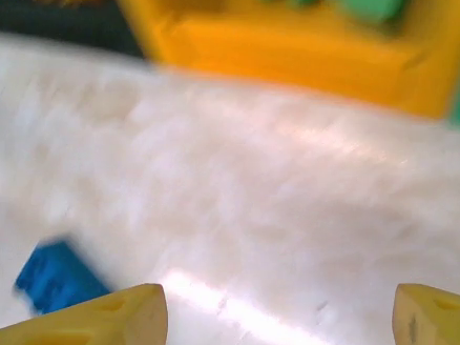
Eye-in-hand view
the blue brick lateral displacement from the gripper axis: 12 cm to the left.
pre-approach gripper alignment for the orange bin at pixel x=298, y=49: 1 cm to the right, then 4 cm up.
forward end effector travel left to the orange bin: 8 cm.
distance from camera to the blue brick: 22 cm.
